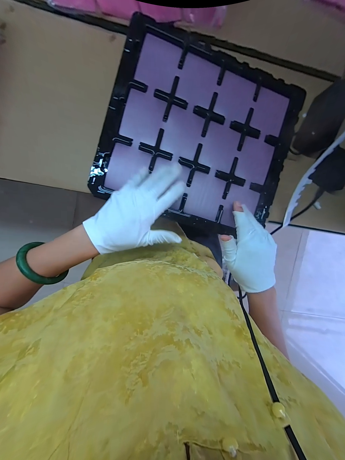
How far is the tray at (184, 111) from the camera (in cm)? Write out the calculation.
Endpoints: (108, 103), (286, 157)
Actual size ≈ 37.2 cm
Apparent size = √((286 - 108)² + (157 - 103)²) = 186 px
Focal length ≈ 170 px
Distance = focal length × actual size / apparent size = 170 × 37.2 / 186 = 34.0 cm
